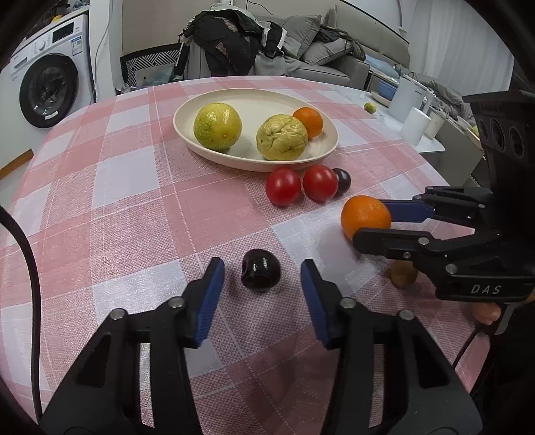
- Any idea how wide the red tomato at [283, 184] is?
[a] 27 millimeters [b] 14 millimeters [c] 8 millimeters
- a
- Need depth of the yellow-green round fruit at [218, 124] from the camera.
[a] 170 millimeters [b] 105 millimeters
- a
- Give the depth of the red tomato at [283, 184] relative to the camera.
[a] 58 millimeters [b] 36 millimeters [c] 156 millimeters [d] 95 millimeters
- c
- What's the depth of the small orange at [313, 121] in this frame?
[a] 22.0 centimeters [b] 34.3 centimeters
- a
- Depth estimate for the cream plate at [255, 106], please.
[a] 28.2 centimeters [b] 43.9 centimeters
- a
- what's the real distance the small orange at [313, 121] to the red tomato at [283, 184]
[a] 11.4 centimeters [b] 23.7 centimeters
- a
